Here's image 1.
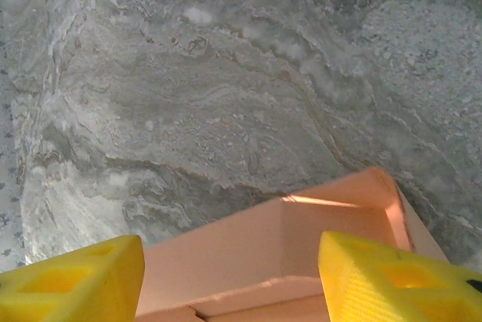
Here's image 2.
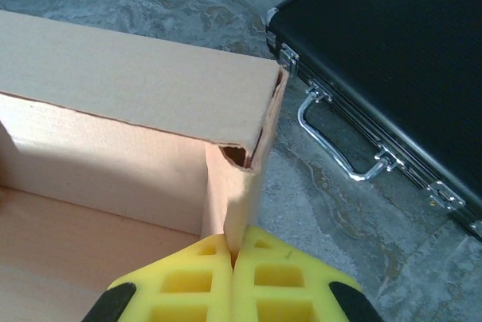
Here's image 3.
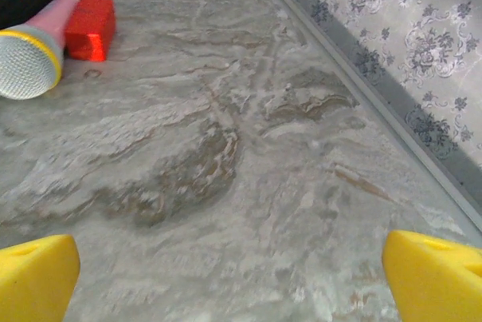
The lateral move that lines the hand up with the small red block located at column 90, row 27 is 11.9 centimeters to the left.
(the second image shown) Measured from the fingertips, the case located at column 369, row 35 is 28.6 centimeters away.
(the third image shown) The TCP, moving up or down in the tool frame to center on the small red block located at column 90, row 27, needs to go 3.8 centimeters up.
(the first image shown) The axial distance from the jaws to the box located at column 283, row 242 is 2.5 centimeters.
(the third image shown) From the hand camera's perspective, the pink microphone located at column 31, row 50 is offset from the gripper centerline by 3.0 centimeters up.
